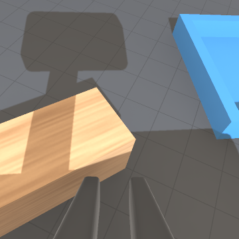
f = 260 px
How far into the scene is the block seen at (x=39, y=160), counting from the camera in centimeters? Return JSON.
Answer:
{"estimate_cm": 8.8}
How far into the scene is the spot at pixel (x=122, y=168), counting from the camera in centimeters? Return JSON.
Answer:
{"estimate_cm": 11.7}
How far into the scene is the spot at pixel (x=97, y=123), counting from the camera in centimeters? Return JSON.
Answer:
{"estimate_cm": 10.0}
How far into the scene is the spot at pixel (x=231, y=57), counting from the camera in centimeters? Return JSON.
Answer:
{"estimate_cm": 17.4}
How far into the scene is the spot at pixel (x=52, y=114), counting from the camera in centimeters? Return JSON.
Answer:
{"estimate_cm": 10.0}
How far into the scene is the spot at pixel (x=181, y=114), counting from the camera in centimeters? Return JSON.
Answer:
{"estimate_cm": 14.3}
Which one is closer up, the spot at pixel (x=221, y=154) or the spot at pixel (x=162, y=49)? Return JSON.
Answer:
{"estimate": "spot at pixel (x=221, y=154)"}
